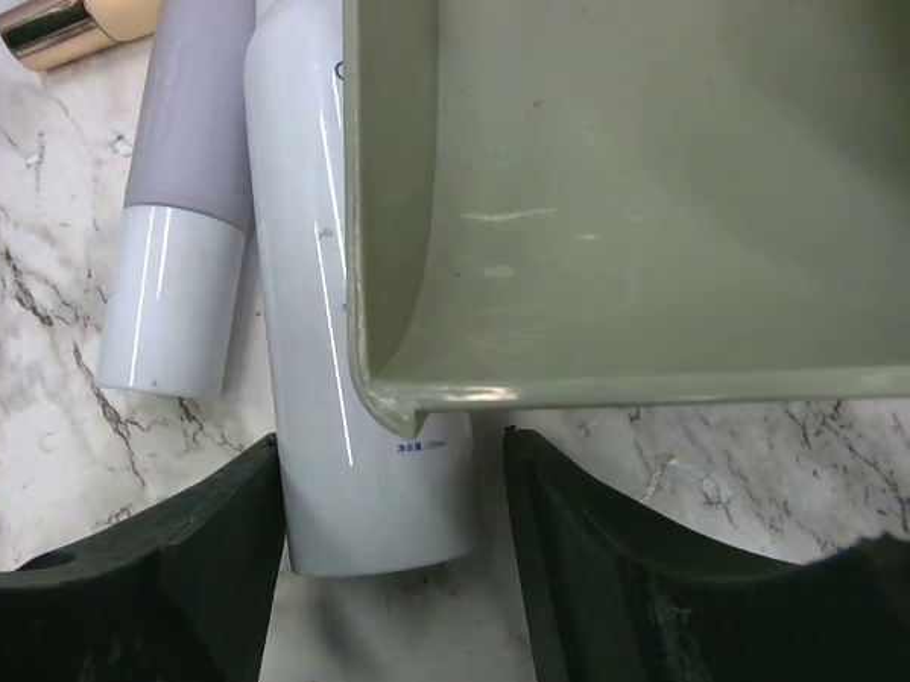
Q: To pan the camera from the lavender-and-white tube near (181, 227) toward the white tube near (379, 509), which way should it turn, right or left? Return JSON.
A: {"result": "right"}
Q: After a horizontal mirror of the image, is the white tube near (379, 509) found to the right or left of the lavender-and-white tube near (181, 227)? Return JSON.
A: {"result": "left"}
